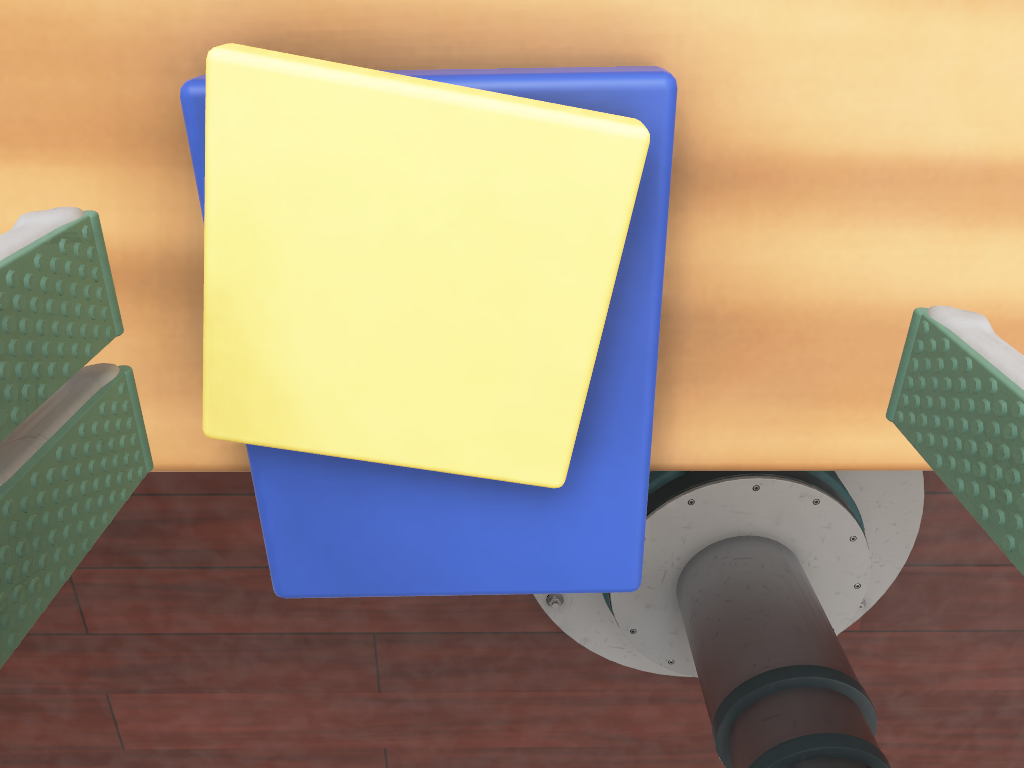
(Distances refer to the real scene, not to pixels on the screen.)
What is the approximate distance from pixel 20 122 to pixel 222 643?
1216 millimetres

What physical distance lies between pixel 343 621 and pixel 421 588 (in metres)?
1.07

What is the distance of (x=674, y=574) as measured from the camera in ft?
3.37

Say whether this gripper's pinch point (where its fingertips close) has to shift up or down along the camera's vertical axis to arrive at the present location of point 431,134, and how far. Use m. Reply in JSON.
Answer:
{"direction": "up", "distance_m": 0.050}

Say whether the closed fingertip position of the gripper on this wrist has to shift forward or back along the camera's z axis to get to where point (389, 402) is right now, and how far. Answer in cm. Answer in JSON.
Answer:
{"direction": "forward", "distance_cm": 3.9}

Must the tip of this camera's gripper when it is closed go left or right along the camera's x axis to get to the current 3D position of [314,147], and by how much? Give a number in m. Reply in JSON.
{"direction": "left", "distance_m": 0.045}

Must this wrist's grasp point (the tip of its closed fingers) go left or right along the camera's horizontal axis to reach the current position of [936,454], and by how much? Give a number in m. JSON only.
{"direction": "right", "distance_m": 0.082}

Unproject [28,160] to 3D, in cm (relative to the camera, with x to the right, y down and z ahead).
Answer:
(-12.9, -5.9, 21.8)

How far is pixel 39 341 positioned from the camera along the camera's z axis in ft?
0.47

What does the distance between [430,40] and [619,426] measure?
0.12m

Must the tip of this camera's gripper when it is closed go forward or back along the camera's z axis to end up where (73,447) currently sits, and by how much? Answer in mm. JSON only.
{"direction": "back", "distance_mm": 21}

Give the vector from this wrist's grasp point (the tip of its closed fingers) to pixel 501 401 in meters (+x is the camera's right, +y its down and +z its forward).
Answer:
(-0.003, 0.011, 0.040)

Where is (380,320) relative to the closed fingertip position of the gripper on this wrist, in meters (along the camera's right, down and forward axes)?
(-0.033, -0.010, 0.029)

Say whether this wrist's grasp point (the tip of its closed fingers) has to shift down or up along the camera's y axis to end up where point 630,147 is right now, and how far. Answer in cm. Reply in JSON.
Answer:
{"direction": "up", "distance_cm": 4.7}

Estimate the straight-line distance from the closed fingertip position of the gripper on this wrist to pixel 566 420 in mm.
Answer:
47

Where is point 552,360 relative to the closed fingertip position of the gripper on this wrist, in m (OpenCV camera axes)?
(0.010, 0.000, 0.034)

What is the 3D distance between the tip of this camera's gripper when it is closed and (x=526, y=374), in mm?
36

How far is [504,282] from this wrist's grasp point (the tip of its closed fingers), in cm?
3.1

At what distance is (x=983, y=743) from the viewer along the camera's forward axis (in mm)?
1405

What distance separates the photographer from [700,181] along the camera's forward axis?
22.2 centimetres
